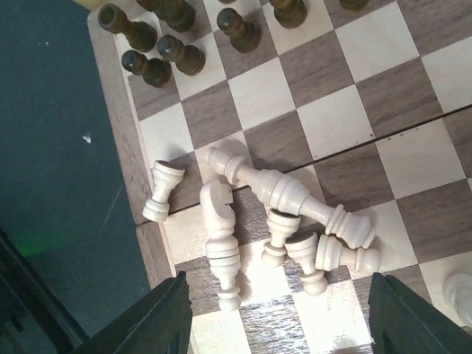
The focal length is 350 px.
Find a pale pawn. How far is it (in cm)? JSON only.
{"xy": [168, 175], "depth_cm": 18.4}
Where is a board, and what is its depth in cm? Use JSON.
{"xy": [405, 107], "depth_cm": 15.9}
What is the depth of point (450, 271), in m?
0.150
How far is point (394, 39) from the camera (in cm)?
16.2
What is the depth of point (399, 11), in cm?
16.2
